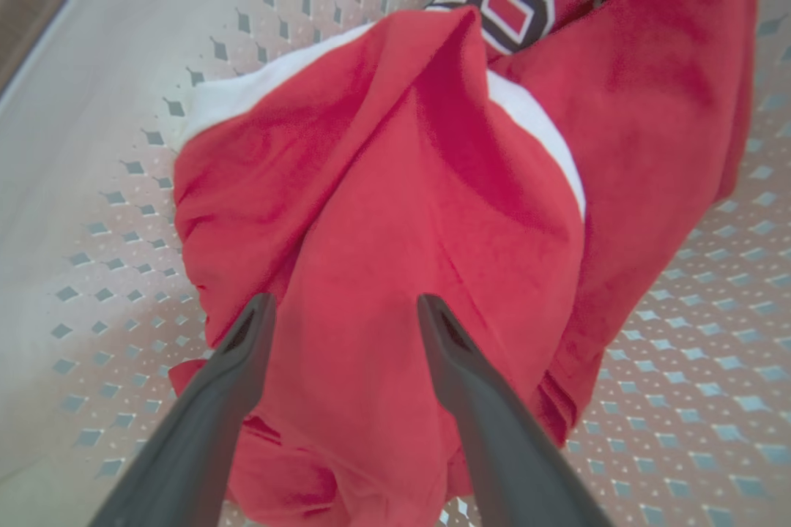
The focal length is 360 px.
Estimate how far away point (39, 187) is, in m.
0.107
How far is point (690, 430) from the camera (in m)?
0.125
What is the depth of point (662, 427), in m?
0.135
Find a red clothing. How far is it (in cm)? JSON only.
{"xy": [399, 219], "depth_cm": 12.0}
